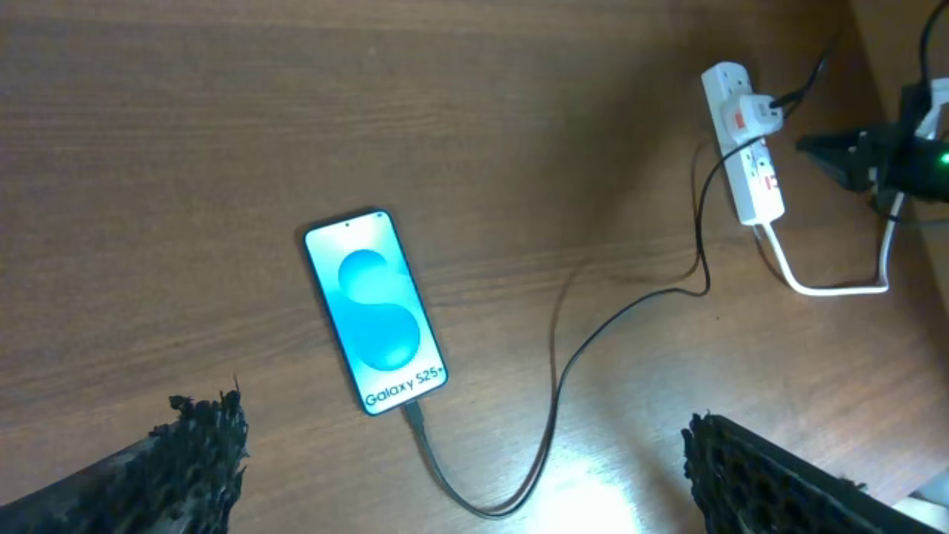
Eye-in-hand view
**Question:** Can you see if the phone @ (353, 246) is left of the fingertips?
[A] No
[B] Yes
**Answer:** B

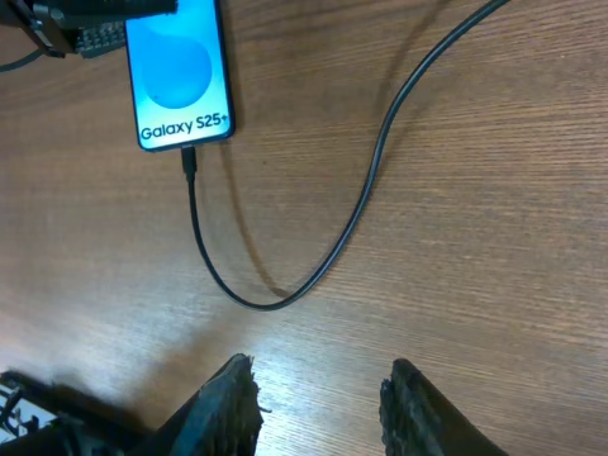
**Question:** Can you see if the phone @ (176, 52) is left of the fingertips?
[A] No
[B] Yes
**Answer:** B

